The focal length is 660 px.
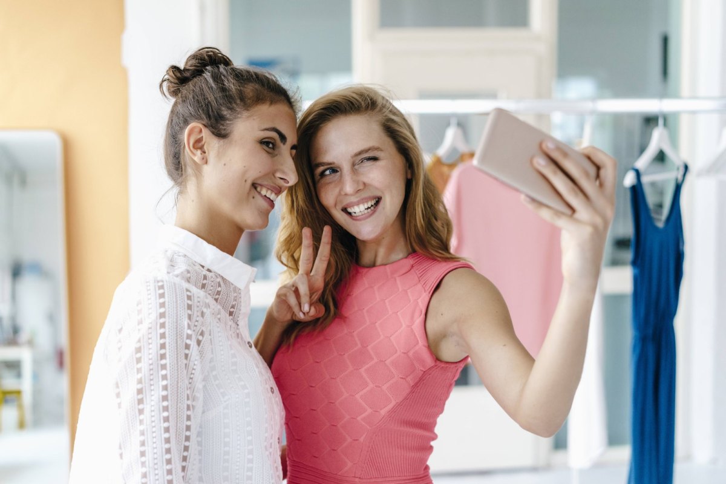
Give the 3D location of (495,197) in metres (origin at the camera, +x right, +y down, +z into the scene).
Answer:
(0.46, -0.15, 2.29)

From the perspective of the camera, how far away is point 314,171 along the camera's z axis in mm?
1543

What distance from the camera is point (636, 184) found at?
77.2 inches

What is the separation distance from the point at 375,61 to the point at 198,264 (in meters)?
2.16

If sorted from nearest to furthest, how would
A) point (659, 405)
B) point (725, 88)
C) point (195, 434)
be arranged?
point (195, 434) < point (659, 405) < point (725, 88)

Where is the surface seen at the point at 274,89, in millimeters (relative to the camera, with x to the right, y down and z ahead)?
(-179, -307, 1335)

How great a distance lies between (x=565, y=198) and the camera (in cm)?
84

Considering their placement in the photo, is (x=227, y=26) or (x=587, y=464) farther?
(x=227, y=26)

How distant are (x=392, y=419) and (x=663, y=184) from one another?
99.2 inches

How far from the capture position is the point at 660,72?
3.40m

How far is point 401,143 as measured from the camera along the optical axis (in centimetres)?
153

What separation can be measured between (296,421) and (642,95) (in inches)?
110

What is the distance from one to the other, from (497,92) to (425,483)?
222cm

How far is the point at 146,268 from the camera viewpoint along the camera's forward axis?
110cm

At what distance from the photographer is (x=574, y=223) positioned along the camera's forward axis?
2.78ft

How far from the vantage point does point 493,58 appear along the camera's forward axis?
124 inches

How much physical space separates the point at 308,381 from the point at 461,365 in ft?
1.07

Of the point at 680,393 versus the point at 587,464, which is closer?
the point at 587,464

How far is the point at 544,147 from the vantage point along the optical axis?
0.85m

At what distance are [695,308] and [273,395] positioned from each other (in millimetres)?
2712

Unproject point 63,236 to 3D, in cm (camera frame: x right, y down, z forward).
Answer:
(-121, -2, 268)

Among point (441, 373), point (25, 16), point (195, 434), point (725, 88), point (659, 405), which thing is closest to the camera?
point (195, 434)

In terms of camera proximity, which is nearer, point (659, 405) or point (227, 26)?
point (659, 405)
